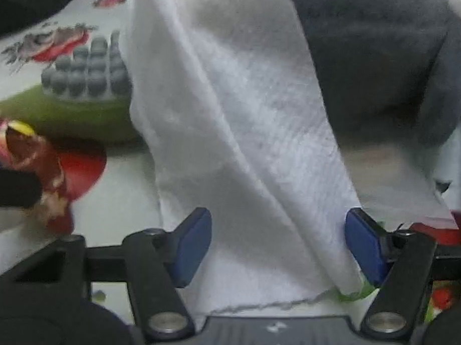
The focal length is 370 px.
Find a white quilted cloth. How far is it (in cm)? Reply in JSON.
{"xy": [233, 97], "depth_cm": 16.2}
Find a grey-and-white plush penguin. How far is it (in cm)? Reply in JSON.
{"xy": [398, 37], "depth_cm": 19.5}
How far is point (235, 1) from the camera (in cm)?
16.6
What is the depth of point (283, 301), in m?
0.16
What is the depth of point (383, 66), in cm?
20.0
